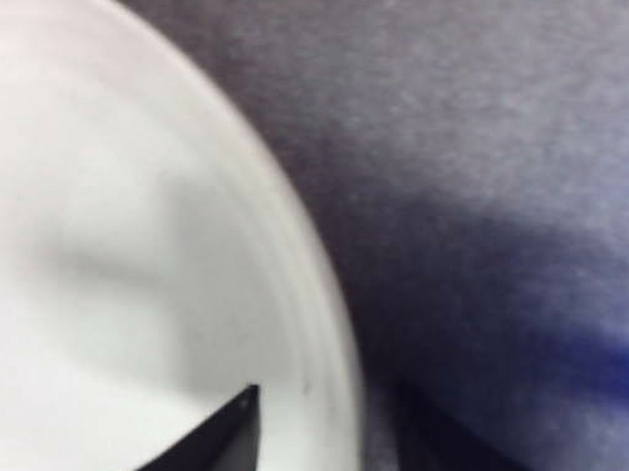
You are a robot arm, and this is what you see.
For the fingers to line up with the plate at pixel 82,273, the hand should shift 7 cm to the left.
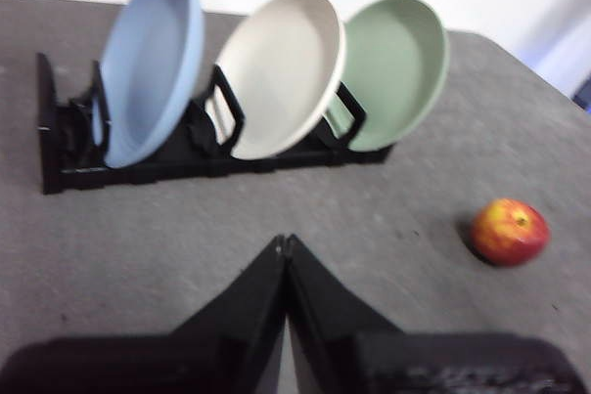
For the fingers to line up with the blue plate at pixel 152,62, the hand should shift 14 cm to the left.
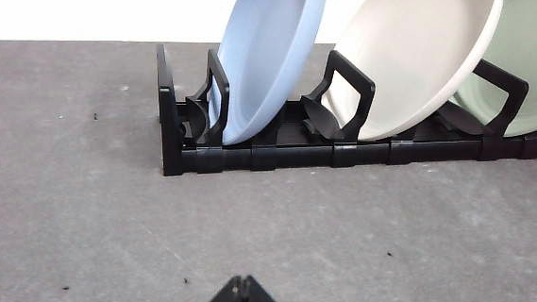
For the fingers to line up with the yellow plate at pixel 414,56, the hand should shift 17 cm to the right.
